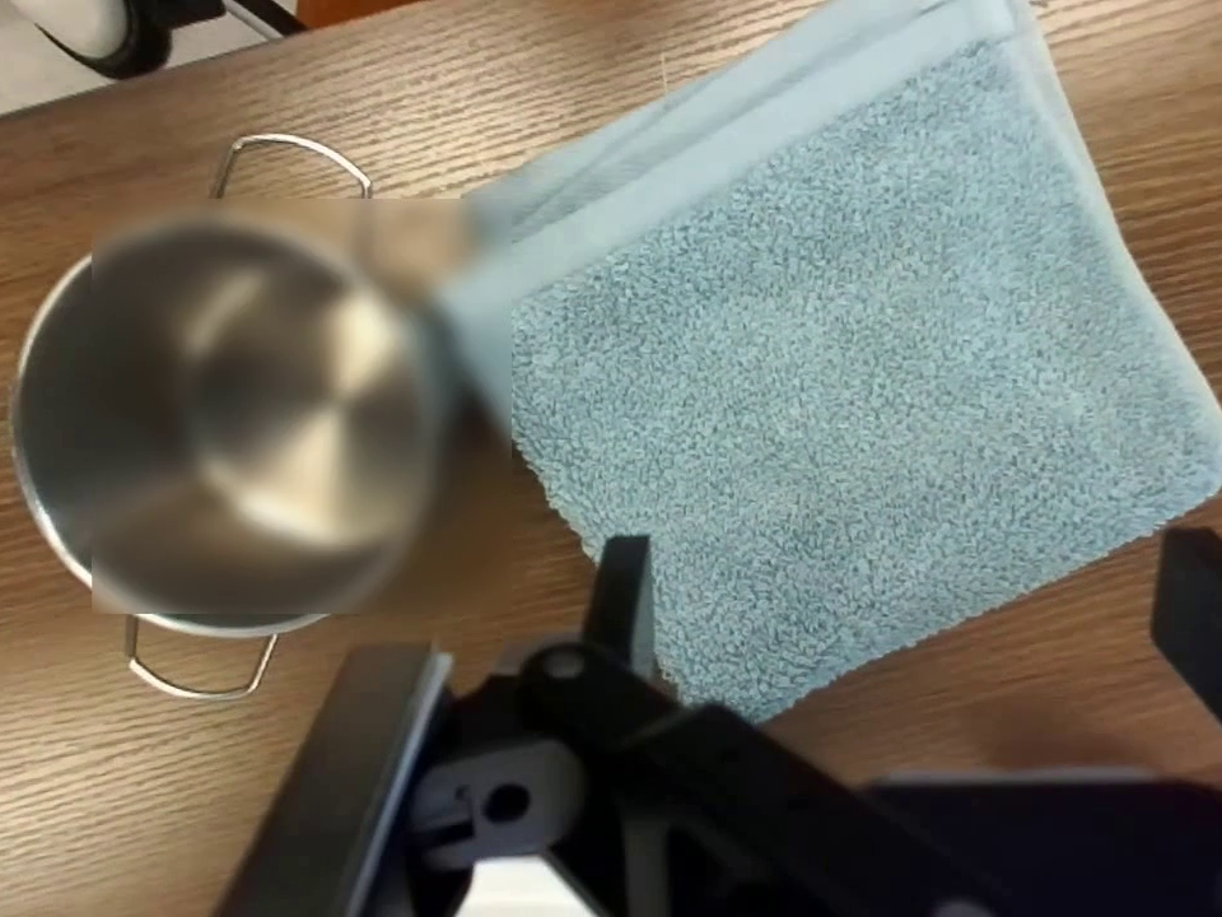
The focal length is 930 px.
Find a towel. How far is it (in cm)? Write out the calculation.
Position in the image: (857, 383)
Edges: (543, 482), (1109, 211)
Size in pixels = √((1109 − 543)² + (482 − 211)²) = 628 px
Real size ≈ 17.7 cm
Distance = focal length × real size ÷ size in pixels = 930 × 17.7 ÷ 628 = 26.2 cm
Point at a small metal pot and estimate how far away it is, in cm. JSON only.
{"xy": [229, 392], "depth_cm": 28.3}
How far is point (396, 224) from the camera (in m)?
0.276
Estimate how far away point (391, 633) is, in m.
0.297
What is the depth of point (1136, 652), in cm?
29.7
